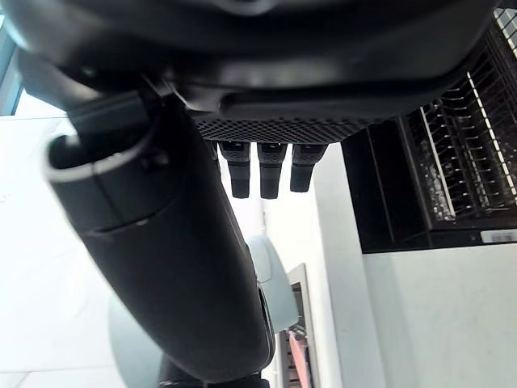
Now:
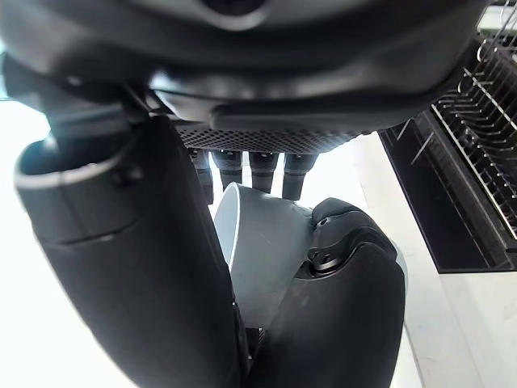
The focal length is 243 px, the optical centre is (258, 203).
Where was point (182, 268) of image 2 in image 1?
on the gripper
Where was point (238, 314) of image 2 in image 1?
on the gripper
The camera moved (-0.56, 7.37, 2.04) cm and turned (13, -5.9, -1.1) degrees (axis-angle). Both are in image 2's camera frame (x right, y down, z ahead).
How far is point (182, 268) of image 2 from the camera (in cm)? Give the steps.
In image 1: it moves with the camera, so can't triangulate
Estimated depth ≈ 5.6 cm
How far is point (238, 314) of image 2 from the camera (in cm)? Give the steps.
In image 1: it moves with the camera, so can't triangulate
Estimated depth ≈ 7.8 cm
